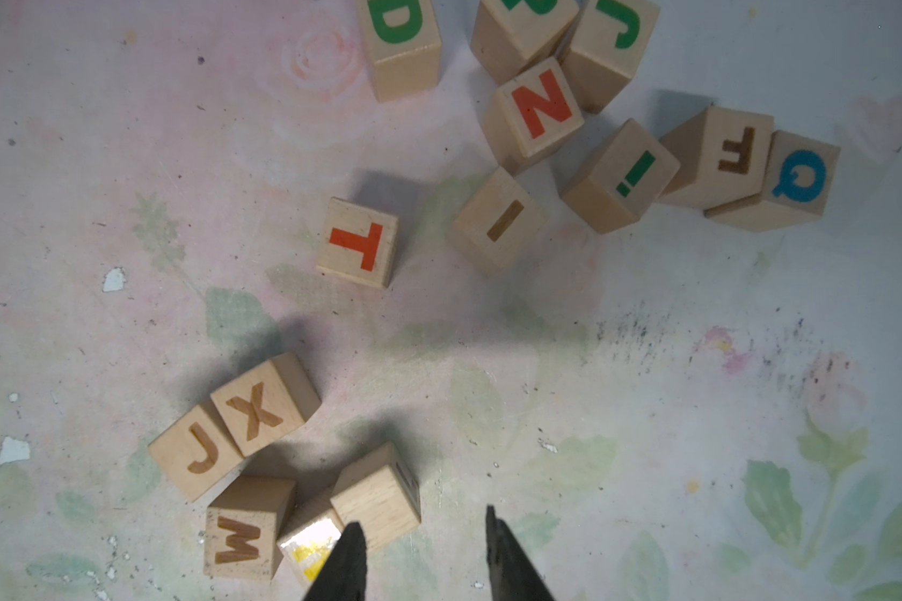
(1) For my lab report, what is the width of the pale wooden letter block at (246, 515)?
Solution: 32 millimeters
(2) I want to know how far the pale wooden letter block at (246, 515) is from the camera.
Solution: 156 millimeters
